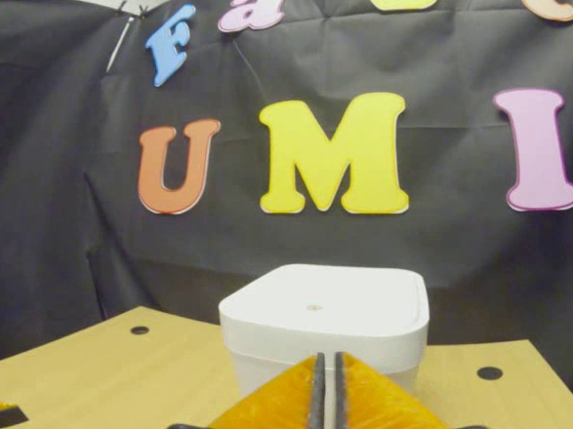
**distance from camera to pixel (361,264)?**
0.669 meters, roughly.

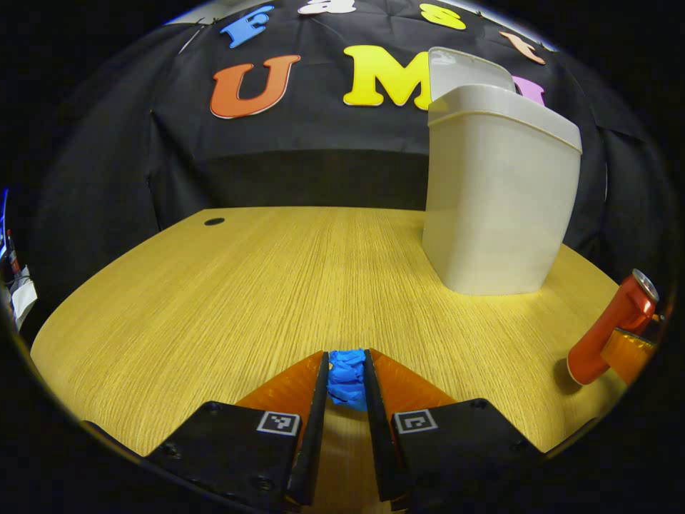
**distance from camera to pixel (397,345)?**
0.170 meters, roughly.

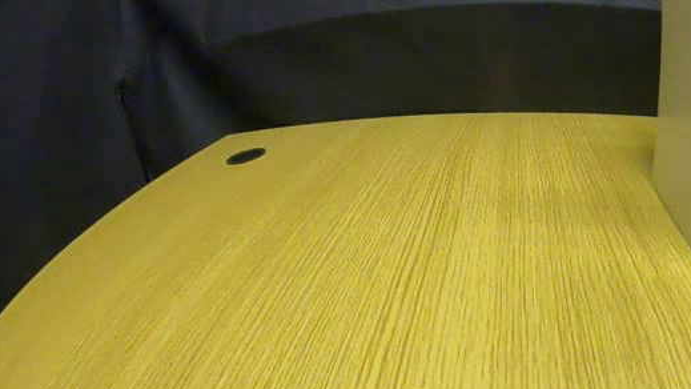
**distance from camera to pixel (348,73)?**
0.600 meters, roughly.

